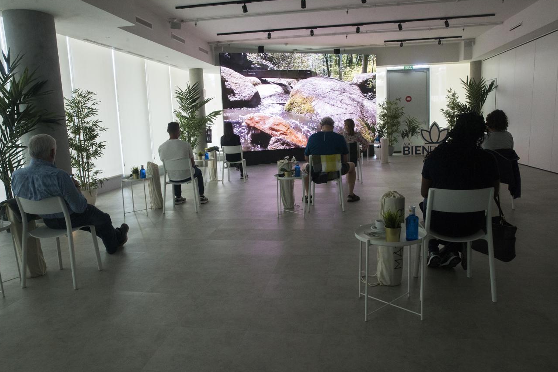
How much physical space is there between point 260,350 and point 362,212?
358 centimetres

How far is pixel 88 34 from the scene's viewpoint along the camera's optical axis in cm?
689

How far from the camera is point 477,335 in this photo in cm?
242

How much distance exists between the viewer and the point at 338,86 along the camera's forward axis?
13096 millimetres

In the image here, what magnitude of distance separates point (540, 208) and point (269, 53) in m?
9.00

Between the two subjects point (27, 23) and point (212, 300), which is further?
point (27, 23)

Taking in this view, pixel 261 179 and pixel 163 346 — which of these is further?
pixel 261 179

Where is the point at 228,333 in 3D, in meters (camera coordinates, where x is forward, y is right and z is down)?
(2.55, -0.32, 0.93)

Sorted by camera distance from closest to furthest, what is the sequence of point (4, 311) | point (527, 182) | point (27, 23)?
point (4, 311), point (27, 23), point (527, 182)

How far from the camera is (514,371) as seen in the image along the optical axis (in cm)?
207

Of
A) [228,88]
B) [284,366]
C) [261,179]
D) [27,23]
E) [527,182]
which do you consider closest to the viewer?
[284,366]

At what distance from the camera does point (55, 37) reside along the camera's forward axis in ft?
18.4

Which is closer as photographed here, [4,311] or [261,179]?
[4,311]

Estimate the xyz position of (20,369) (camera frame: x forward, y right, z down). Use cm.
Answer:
(225, -145, 103)

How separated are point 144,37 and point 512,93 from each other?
9.05m

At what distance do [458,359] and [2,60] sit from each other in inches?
262

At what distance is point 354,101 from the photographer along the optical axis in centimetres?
1324

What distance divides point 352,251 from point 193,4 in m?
6.01

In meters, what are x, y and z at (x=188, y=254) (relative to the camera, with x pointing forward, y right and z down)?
(4.14, -0.92, 0.70)

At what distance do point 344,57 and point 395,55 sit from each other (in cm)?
173

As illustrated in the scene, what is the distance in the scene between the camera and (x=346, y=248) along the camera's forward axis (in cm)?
411

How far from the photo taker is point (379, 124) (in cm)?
1372

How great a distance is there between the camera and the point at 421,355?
2.24 m
